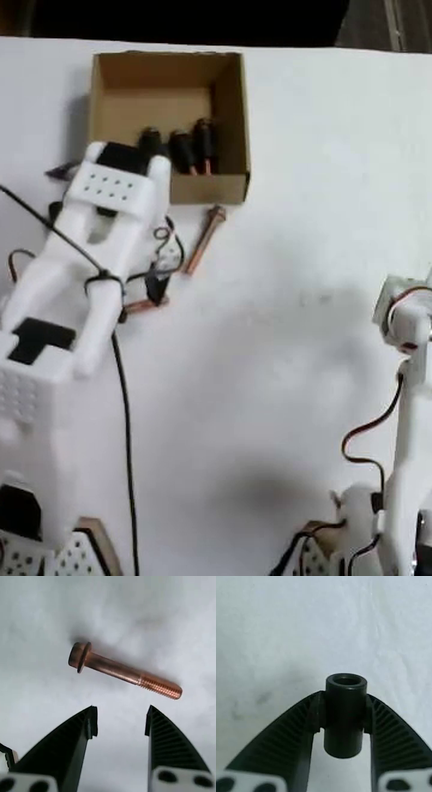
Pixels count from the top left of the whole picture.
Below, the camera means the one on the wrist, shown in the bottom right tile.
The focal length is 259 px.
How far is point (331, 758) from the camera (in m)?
0.172
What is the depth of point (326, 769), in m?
0.170
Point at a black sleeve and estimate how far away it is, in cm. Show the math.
Position in the image: (345, 713)
Edges: (345, 758), (346, 673)
Apparent size = √((346 − 345)² + (758 − 673)²) = 85 px
Actual size ≈ 4.4 cm
Depth = focal length × actual size ÷ apparent size = 259 × 4.4 ÷ 85 = 13.4 cm
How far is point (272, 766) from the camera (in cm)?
8.2
